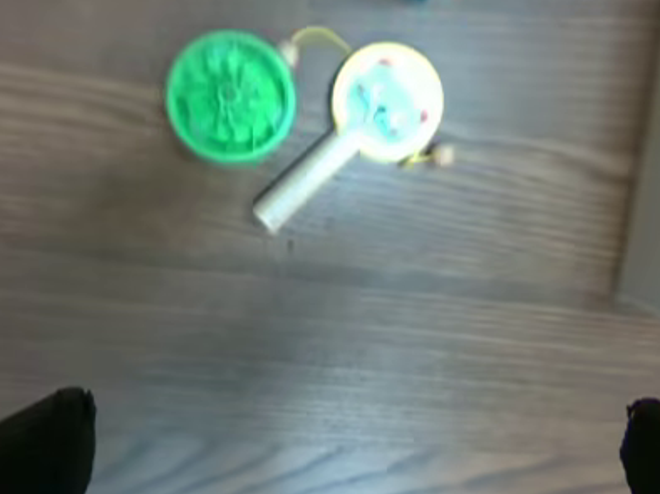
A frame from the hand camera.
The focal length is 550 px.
The green round toy is approximately 2.0 inches in width.
